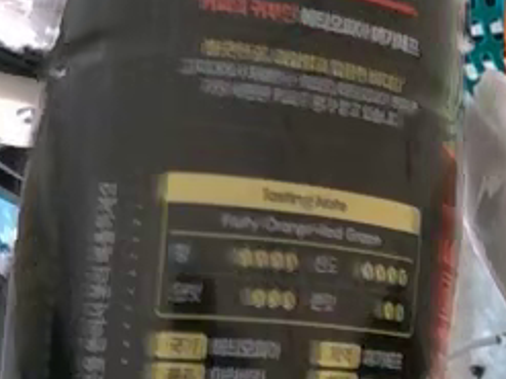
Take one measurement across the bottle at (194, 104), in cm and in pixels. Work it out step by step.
Actual size ≈ 5.0 cm
Edges: (43, 92), (453, 127)
Size in the image = √((453 − 43)² + (127 − 92)²) = 411 px
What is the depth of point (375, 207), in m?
0.092
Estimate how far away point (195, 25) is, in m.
0.089
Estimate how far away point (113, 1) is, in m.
0.091
